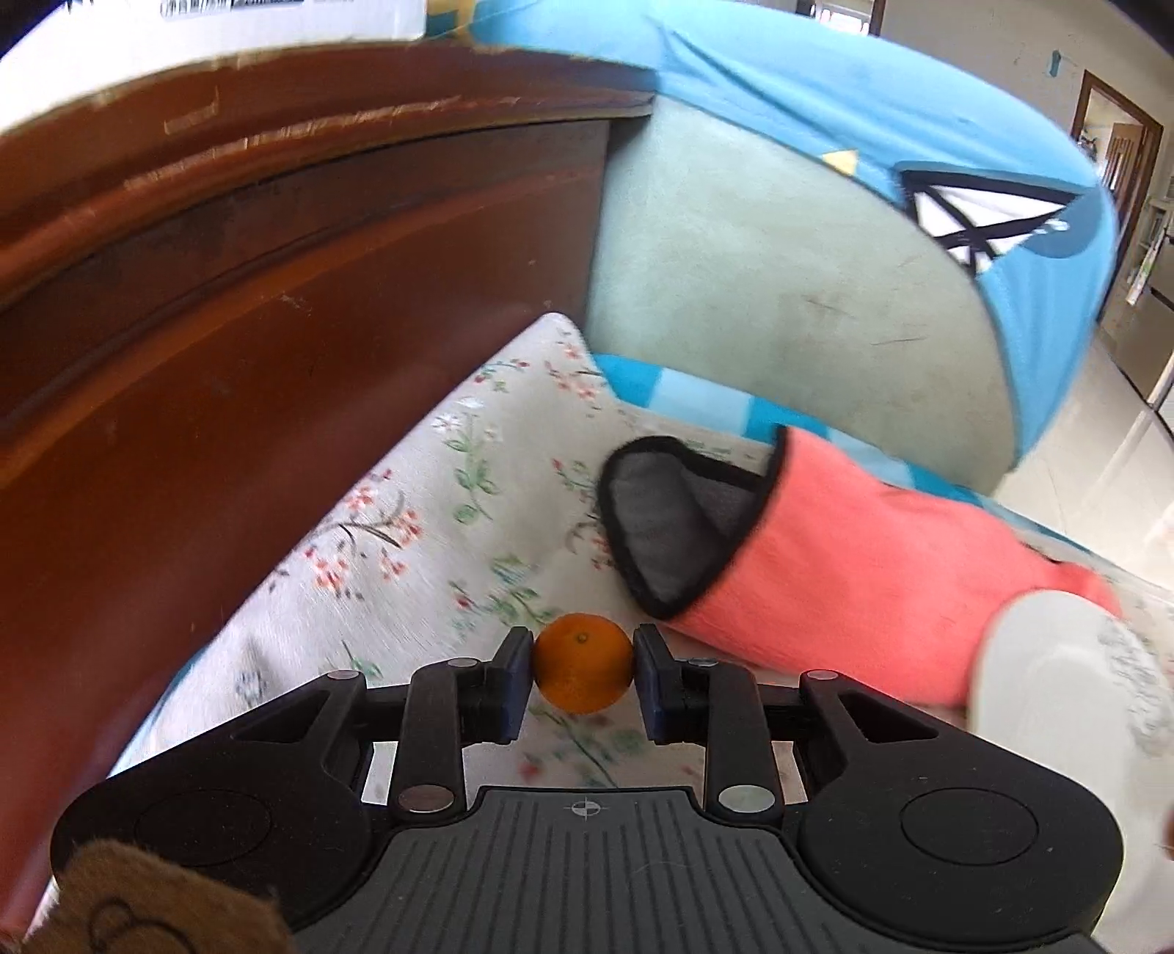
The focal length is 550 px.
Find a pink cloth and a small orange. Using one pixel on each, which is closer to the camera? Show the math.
Pink cloth: pixel (882, 584), depth ≈ 18.7 cm
Small orange: pixel (580, 654), depth ≈ 14.2 cm
Depths: 14.2 < 18.7
Closer: small orange
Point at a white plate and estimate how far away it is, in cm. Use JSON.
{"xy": [1045, 660], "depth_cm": 18.4}
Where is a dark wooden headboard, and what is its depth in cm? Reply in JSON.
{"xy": [254, 263], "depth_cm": 10.7}
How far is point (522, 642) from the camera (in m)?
0.14
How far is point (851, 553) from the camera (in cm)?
19.2
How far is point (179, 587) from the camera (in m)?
0.12
